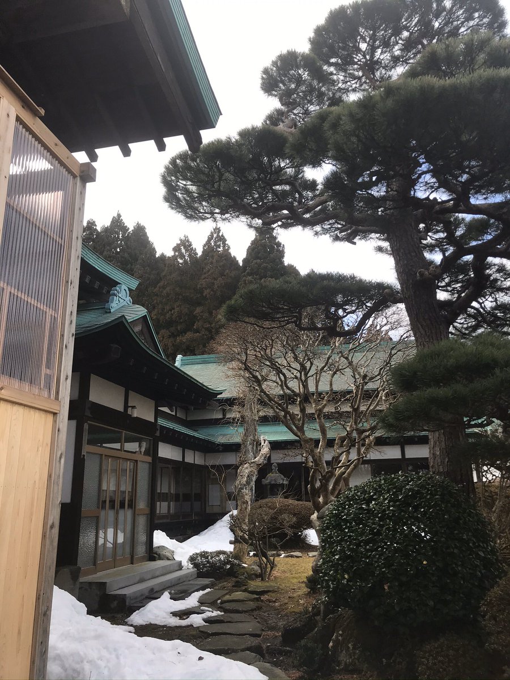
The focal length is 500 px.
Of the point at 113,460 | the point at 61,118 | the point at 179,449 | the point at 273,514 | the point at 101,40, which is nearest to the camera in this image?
the point at 101,40

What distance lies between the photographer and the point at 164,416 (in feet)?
57.1

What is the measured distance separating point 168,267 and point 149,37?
27563 mm

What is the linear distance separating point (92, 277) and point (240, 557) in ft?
22.2

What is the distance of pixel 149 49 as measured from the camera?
11.6 feet

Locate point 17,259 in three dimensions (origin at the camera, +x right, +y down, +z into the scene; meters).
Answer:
(-1.41, -0.48, 2.99)

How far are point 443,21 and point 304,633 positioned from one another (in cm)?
841

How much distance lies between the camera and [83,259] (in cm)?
826

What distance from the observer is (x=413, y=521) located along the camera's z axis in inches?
176

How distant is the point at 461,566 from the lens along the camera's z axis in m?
4.19

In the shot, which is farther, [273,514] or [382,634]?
[273,514]

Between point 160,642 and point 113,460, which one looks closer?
point 160,642

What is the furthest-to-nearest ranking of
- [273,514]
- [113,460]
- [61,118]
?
[273,514] → [113,460] → [61,118]

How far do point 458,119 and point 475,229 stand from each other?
9.98ft

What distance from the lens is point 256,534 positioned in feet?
29.8

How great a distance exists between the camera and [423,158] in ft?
17.8

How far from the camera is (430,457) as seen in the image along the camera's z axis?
573cm

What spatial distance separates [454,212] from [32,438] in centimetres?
535

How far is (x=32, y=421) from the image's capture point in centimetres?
304

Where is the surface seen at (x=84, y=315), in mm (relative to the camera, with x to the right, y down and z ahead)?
(-2921, -423, 8648)

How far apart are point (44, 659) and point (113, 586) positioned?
13.8 feet

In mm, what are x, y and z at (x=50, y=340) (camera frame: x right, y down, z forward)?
(-1345, 2, 3311)

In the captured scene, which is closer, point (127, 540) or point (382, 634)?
point (382, 634)
